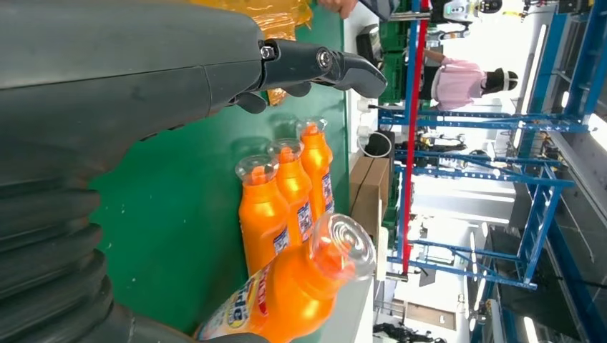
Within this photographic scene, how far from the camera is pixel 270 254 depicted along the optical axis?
0.423 m

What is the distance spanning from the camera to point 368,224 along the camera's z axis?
3.165ft

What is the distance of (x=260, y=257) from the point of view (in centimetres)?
41.8

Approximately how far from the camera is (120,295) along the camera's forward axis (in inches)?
10.59

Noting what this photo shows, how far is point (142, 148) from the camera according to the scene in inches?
10.84

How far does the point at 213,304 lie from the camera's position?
392 millimetres
